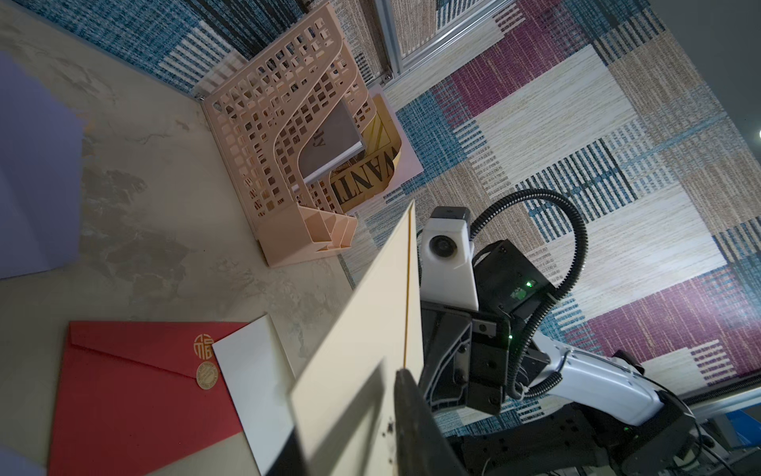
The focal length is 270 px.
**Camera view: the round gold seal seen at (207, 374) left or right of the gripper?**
Left

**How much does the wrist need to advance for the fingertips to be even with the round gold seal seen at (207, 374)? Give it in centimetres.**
11.8 cm

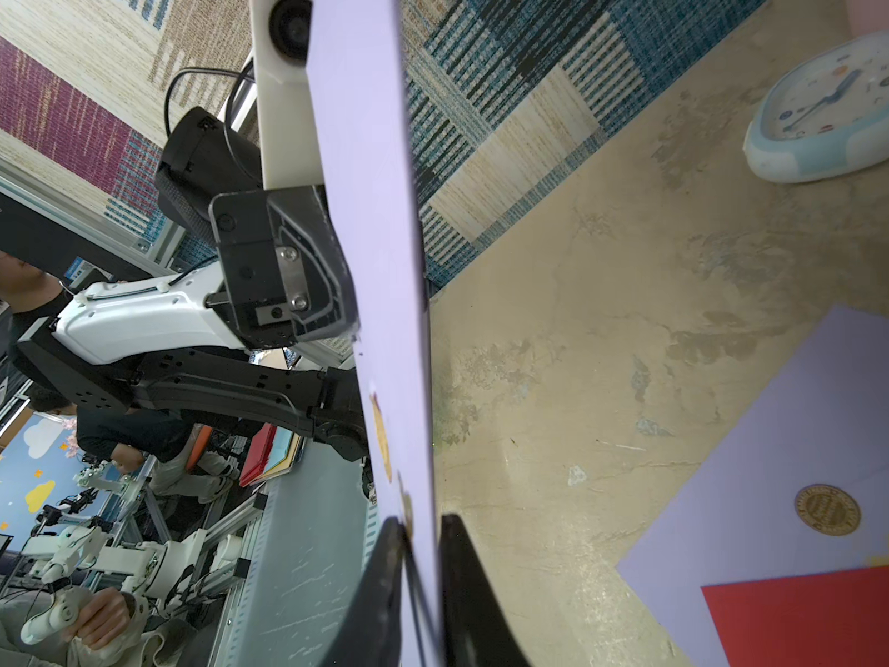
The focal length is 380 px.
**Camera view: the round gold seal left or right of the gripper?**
Right

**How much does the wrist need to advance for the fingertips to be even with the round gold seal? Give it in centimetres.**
8.4 cm

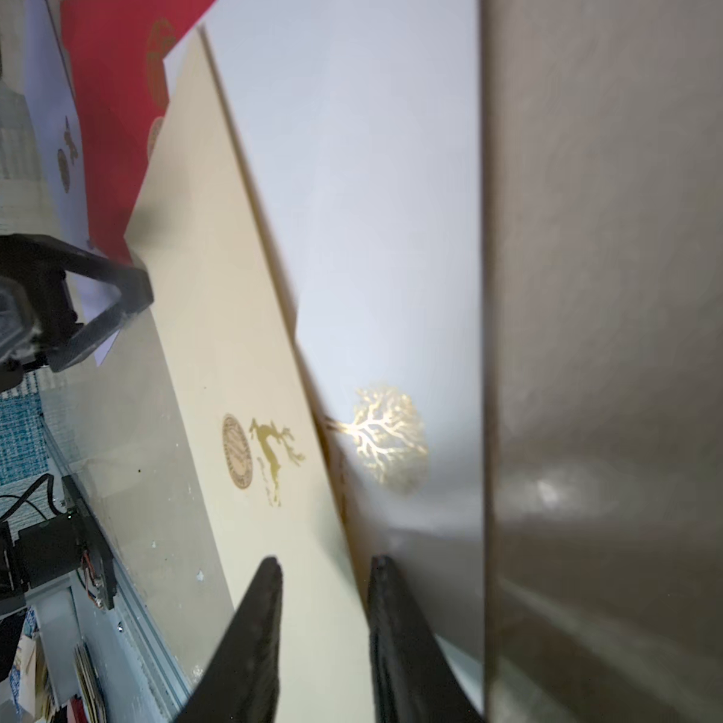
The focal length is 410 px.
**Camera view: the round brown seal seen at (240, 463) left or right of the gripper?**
Left

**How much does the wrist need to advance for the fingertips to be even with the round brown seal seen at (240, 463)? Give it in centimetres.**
5.7 cm

